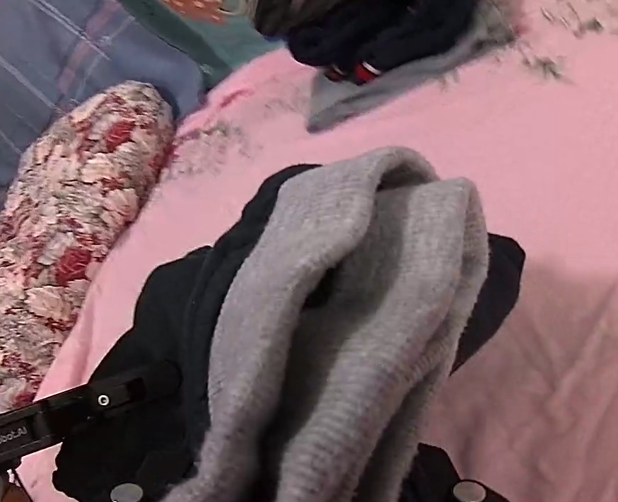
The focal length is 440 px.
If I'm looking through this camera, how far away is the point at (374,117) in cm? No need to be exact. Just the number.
41
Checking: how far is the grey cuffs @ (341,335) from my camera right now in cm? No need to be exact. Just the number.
7
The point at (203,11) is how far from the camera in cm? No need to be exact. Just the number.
69
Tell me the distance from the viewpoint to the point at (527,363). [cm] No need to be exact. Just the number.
17
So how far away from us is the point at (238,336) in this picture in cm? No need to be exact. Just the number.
7
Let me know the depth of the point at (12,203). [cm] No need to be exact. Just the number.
85
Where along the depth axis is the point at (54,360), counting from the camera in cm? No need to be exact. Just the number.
55
